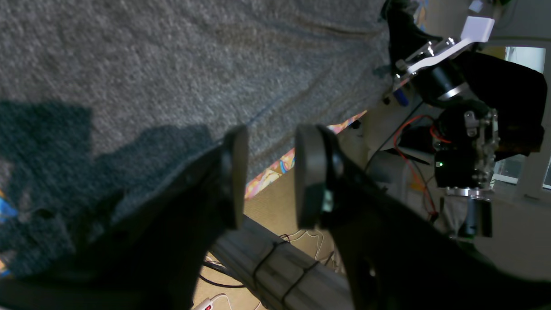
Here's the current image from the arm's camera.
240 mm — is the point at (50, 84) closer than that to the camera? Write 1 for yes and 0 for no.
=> 1
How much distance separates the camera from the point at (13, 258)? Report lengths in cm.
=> Approximately 15.8 cm.
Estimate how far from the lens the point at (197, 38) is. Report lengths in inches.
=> Approximately 8.2 in.
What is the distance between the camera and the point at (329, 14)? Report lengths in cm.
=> Approximately 29.9 cm.
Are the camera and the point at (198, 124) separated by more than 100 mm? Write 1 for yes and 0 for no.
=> 1
